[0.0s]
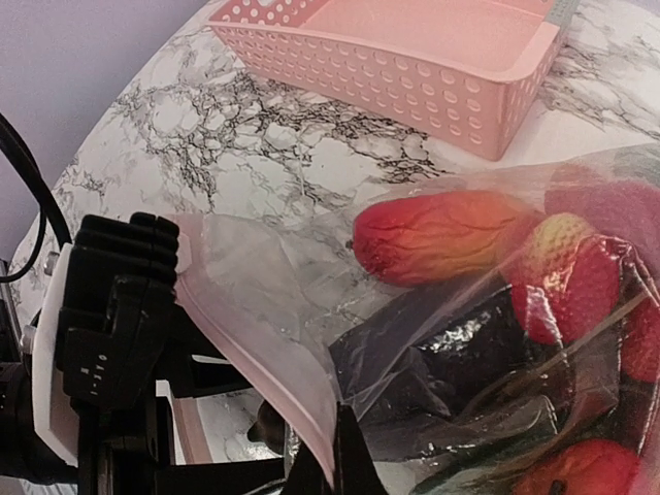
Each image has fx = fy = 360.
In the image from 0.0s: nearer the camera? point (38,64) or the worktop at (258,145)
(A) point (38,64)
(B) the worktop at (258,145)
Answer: B
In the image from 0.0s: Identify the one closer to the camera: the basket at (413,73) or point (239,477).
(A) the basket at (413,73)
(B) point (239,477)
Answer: B
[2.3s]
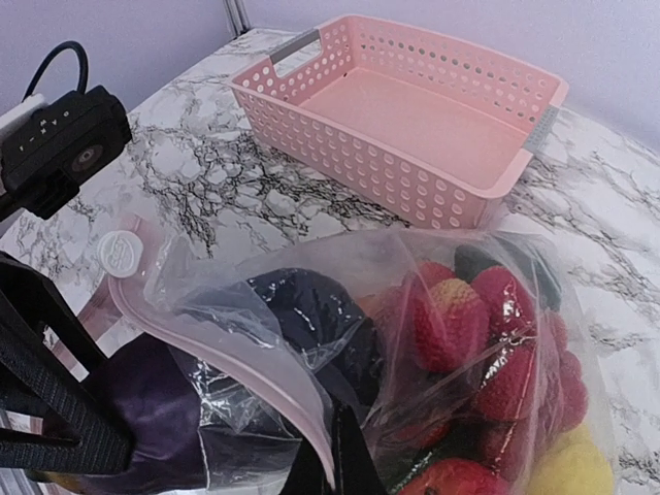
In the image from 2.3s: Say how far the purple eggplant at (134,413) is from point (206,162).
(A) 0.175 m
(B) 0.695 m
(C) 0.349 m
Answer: C
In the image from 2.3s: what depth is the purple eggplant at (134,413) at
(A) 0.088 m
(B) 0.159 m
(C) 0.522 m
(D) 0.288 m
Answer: A
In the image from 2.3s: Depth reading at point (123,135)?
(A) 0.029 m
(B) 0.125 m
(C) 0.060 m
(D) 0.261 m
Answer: B
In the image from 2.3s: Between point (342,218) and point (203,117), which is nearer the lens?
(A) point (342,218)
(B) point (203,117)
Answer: A
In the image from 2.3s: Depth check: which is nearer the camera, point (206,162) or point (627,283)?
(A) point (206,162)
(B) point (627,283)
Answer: B
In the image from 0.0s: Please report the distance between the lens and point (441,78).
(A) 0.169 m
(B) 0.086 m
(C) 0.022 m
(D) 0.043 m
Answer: A
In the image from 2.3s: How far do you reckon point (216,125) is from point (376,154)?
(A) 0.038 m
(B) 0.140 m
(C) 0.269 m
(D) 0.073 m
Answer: C
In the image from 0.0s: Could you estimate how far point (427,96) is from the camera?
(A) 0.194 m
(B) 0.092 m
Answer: A
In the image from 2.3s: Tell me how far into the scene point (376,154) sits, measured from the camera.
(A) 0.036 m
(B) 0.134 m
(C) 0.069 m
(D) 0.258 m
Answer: D
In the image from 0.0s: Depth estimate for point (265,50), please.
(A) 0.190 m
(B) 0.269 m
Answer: B
